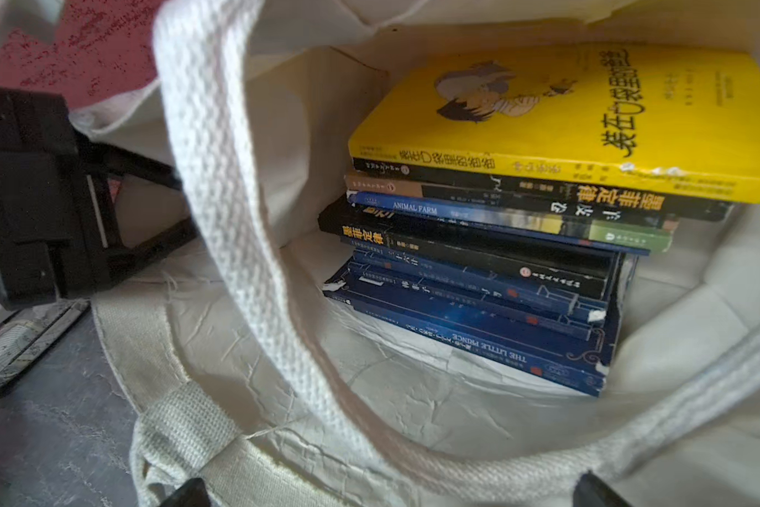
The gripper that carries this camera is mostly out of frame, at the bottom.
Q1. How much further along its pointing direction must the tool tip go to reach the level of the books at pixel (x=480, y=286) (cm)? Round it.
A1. 16 cm

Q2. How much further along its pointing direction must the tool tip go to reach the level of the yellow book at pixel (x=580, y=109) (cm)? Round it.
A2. 17 cm

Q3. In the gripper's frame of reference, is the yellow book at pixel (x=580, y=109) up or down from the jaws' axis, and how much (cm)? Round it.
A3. Up 8 cm

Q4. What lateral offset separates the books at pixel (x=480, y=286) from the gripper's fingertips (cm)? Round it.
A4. Right 6 cm

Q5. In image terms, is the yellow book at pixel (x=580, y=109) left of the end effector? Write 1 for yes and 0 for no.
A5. 0

